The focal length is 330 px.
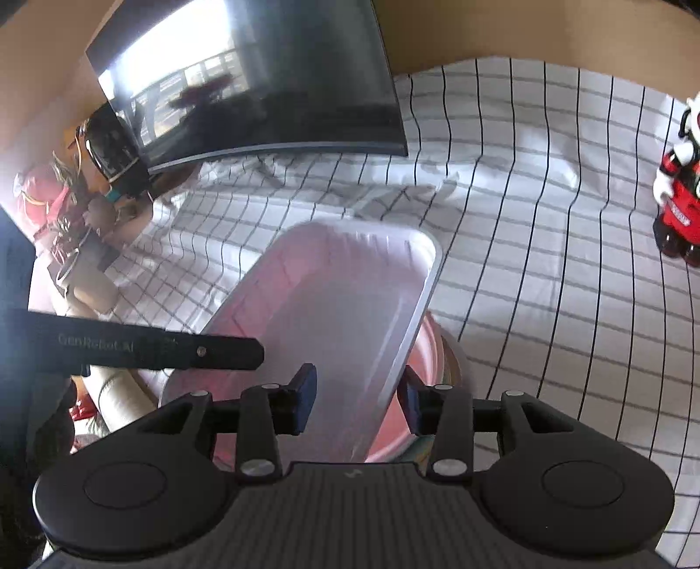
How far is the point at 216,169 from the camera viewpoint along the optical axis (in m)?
0.661

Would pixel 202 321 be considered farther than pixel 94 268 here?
No

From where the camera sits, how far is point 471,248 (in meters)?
0.379

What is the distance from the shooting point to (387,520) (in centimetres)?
4.3

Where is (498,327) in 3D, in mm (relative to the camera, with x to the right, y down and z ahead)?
(149, 32, 316)

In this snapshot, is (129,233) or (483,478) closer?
(483,478)

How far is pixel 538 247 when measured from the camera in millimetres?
350

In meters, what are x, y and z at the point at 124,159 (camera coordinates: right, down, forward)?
(-0.641, -0.380, 0.692)

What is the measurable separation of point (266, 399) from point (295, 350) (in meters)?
0.106

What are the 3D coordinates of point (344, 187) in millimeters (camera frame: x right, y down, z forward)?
(-14, -158, 461)

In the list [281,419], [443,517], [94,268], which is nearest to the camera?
[443,517]

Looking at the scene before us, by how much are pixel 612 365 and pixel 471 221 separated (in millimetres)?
250

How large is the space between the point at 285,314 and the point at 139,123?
73.0 centimetres

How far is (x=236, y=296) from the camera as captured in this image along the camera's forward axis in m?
0.188

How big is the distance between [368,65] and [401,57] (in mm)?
128

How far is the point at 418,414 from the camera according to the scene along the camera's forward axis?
0.099 metres

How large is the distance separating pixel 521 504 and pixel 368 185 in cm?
47.5

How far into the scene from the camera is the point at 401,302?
0.629ft

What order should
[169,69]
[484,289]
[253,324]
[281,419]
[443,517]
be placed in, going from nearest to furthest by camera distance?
[443,517] < [281,419] < [253,324] < [484,289] < [169,69]

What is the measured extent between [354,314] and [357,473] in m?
0.143

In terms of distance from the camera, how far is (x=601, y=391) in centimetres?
24.0

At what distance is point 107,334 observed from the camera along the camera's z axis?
10.6 centimetres

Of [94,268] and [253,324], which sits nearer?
[253,324]
